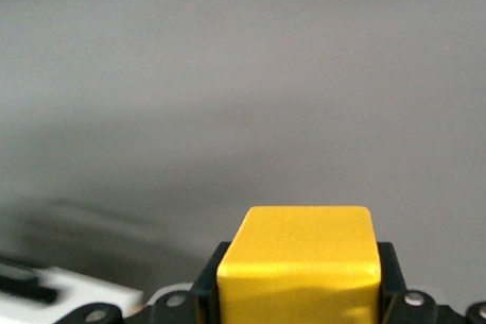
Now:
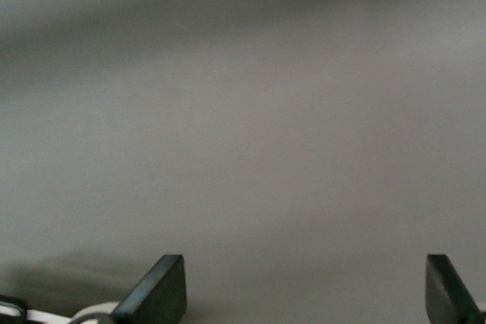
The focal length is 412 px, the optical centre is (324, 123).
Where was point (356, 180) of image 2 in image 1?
[443, 146]
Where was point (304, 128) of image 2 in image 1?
[387, 78]
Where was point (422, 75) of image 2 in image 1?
out of view
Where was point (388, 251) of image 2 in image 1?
[467, 227]
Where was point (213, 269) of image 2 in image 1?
hidden
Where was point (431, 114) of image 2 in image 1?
out of view
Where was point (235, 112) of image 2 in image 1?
[299, 50]
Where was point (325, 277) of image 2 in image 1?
hidden
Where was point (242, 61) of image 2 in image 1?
out of view
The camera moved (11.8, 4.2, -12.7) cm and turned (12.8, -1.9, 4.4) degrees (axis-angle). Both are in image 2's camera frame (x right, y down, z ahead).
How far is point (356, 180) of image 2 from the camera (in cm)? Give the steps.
Match in image 1: (443, 146)
Lens distortion: small
Without the rotation = (443, 146) rotated by (-12.8, 1.9, -4.4) degrees = (468, 231)
Shift in x = 468 - 356 = 112 px
Pixels from centre = 468 - 324 = 144 px
Depth = (focal length · move right - pixels from centre · move ahead) / shift = (412 · 11.8 - 144 · (-12.7)) / 112 = (4861.6 - (-1828.8)) / 112 = 6690.4 / 112 = 59.7 cm
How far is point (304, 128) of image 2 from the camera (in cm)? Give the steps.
Match in image 1: (387, 78)
Lens distortion: small
Without the rotation = (387, 78) rotated by (-12.8, 1.9, -4.4) degrees = (401, 165)
Shift in x = 401 - 304 = 97 px
Pixels from centre = 401 - 324 = 77 px
Depth = (focal length · move right - pixels from centre · move ahead) / shift = (412 · 11.8 - 77 · (-12.7)) / 97 = (4861.6 - (-977.9)) / 97 = 5839.5 / 97 = 60.2 cm
